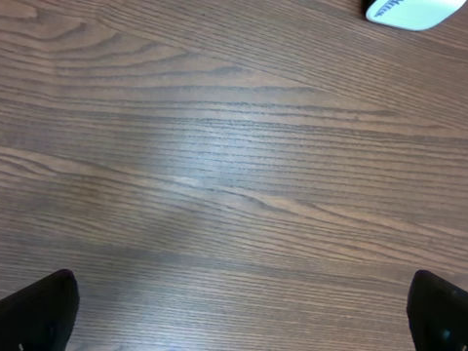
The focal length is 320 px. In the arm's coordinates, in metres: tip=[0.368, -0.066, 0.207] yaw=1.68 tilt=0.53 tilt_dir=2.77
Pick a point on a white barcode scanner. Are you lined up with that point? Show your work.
White barcode scanner: pixel (412, 15)
Where the gripper would land: (176, 212)
Error right in the picture: about 0.238 m
Error up in the picture: about 0.205 m
Picture right, in the arm's axes = (cos(yaw), sin(yaw)) = (cos(1.68), sin(1.68)) = (-0.109, 0.994)
Picture up, in the arm's axes = (-sin(yaw), cos(yaw)) = (-0.994, -0.109)
Move = error right * picture right + error up * picture up = 0.238 * (-0.109, 0.994) + 0.205 * (-0.994, -0.109) = (-0.230, 0.214) m
New position = tip + move = (0.368, -0.066) + (-0.230, 0.214) = (0.138, 0.148) m
Distance to move = sqrt((-0.230)^2 + 0.214^2) = 0.314 m
Lined up (within 0.02 m)? 0.314 >= 0.02, so no
